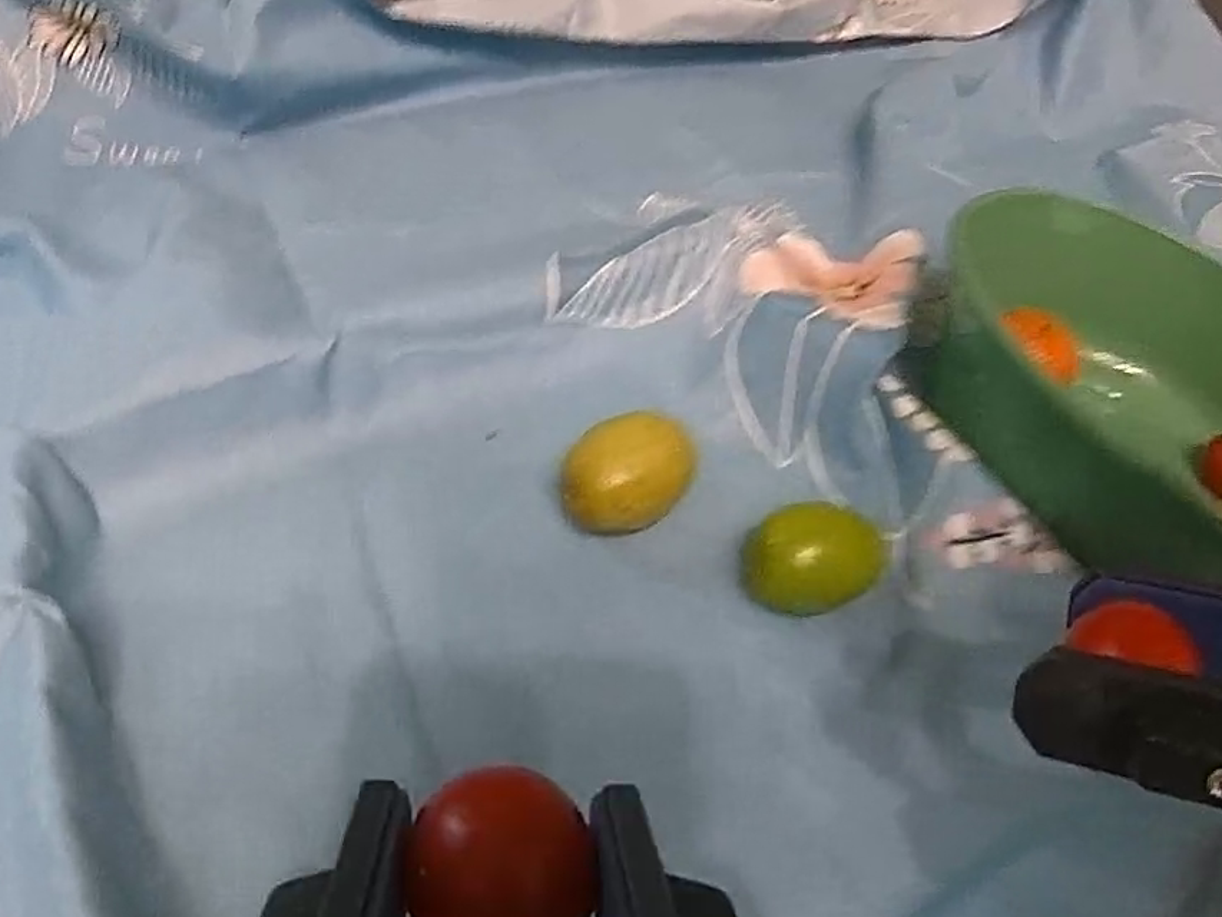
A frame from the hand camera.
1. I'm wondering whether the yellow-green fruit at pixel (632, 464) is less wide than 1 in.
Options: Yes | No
No
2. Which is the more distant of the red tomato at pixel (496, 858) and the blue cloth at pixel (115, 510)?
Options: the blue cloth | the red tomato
the blue cloth
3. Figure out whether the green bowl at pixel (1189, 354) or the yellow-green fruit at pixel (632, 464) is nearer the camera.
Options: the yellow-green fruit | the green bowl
the yellow-green fruit
